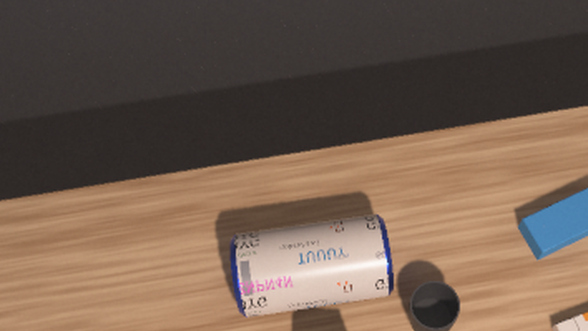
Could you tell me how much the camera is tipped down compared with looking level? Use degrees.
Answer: 66
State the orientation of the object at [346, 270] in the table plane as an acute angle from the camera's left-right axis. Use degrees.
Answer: 7
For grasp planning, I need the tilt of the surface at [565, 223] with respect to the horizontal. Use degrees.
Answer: 0
